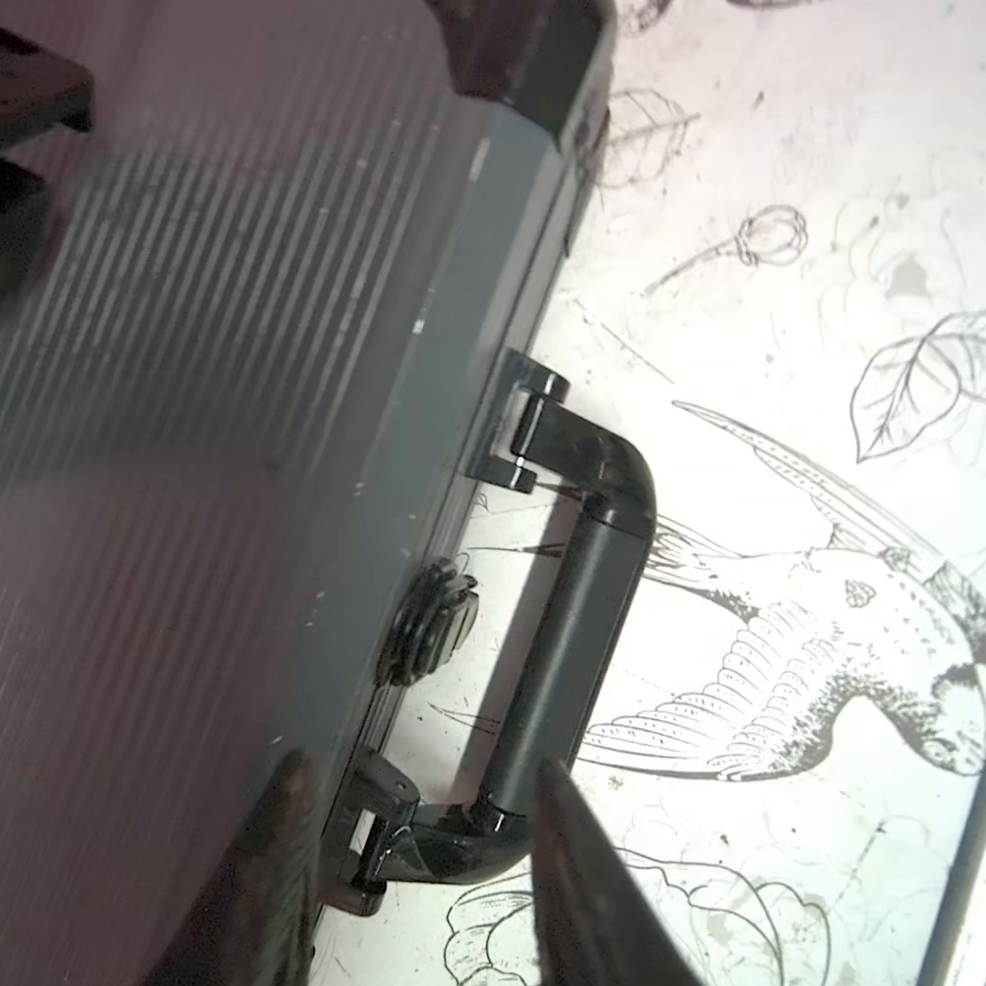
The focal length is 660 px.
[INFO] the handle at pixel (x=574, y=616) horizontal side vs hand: Right
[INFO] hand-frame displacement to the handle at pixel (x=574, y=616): 1.8 inches right / 2.2 inches down / 3.7 inches forward
